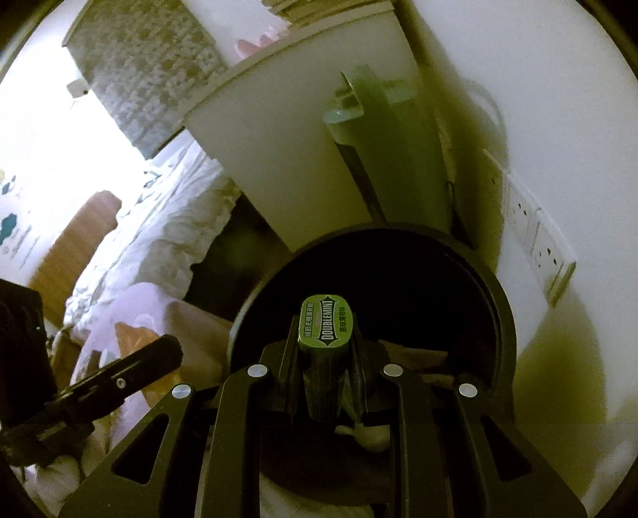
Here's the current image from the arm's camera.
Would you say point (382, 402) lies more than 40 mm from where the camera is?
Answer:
yes
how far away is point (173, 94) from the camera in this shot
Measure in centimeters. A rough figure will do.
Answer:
137 cm
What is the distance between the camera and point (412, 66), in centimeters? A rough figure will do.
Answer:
39 cm
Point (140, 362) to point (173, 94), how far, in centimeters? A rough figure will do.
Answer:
222 cm
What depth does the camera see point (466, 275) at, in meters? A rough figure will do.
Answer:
0.20 m
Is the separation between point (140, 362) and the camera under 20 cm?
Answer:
yes
